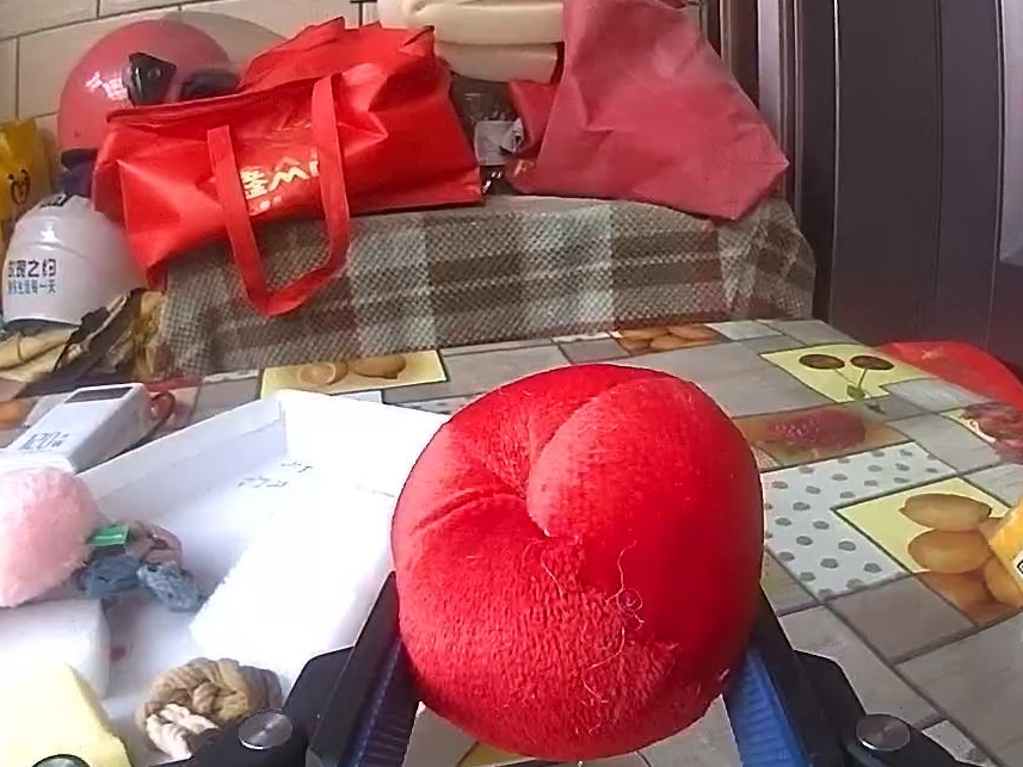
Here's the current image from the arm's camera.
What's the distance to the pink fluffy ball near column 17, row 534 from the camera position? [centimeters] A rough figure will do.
~22 cm
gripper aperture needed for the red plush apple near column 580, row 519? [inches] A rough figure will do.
~2 in
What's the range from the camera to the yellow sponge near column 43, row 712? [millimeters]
~171 mm
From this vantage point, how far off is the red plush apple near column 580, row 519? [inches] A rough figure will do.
~4 in
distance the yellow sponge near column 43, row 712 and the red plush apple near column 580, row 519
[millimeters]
~197 mm
